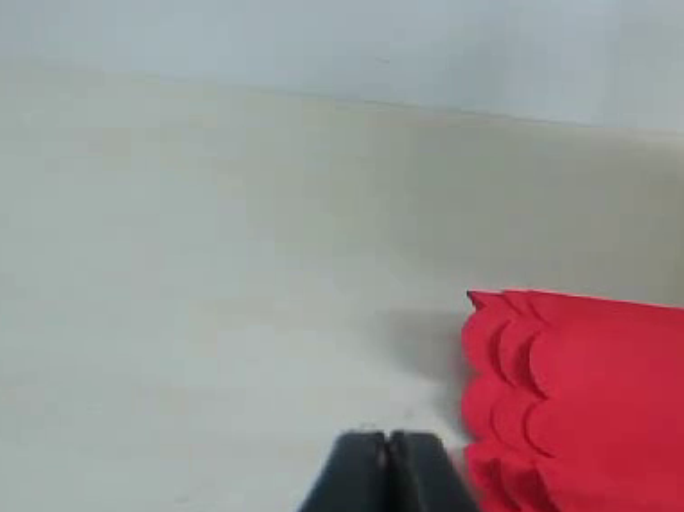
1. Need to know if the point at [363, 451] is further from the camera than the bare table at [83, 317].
Nope
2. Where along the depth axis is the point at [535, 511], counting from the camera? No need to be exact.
33 centimetres
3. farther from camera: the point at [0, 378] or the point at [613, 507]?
The point at [0, 378]
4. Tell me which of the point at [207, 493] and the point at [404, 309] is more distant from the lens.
The point at [404, 309]
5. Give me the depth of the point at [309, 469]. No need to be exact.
36 centimetres
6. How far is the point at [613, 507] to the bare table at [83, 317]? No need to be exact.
26 centimetres
